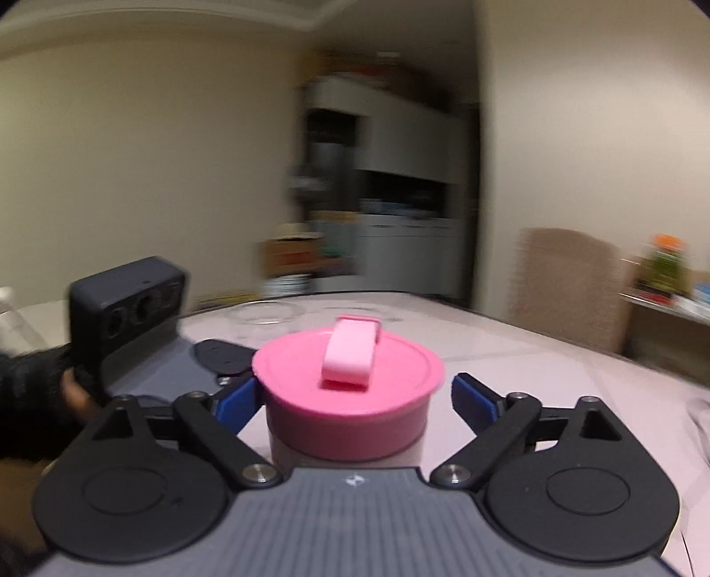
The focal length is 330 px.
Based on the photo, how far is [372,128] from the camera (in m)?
2.33

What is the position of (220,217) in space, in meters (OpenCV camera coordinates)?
(-0.966, -0.592, 2.151)

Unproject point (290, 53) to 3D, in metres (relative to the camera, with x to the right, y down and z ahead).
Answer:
(-0.538, -2.000, 2.084)

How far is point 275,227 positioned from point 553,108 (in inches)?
79.97

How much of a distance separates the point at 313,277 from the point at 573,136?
6.186ft

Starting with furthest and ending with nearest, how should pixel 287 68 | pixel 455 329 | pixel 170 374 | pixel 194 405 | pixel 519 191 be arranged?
pixel 287 68
pixel 519 191
pixel 455 329
pixel 170 374
pixel 194 405

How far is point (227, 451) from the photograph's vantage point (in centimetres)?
6.5

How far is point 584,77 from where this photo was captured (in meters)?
0.89

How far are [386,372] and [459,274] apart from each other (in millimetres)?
3226

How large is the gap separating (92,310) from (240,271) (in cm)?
234.6

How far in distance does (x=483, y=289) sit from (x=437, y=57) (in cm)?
207.8

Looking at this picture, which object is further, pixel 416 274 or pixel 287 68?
pixel 416 274

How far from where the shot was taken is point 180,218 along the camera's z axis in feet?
6.46

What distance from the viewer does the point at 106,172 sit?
155.3 centimetres

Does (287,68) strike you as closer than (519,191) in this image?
No

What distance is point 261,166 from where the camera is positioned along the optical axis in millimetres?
2240

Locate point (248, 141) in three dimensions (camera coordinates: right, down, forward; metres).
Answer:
(-0.795, -1.167, 2.120)

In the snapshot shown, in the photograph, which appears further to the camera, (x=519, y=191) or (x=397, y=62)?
(x=397, y=62)

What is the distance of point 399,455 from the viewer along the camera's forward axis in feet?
0.41

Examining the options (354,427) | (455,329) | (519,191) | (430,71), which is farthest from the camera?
(430,71)

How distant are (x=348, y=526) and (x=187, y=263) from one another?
7.756ft

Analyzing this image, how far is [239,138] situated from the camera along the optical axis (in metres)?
2.07

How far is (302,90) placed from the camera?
7.290 feet
